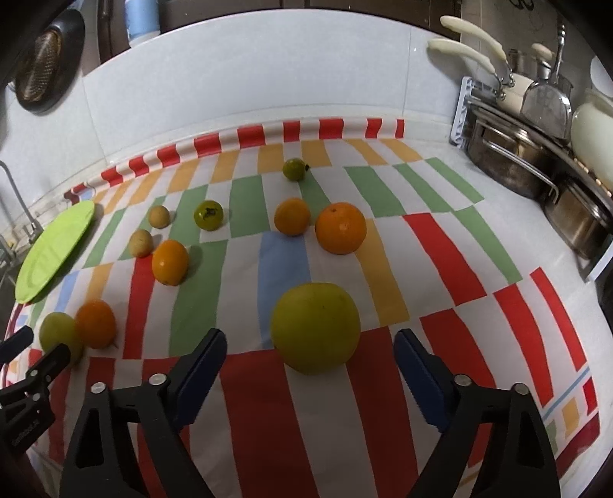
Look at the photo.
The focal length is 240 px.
> Check: point column 128, row 235 nearer than 0.1 m to camera?
No.
> For this image, determine the depth of point column 285, row 440. [metres]
0.104 m from the camera.
> Is point column 413, row 76 more in the foreground than point column 312, row 384?
No.
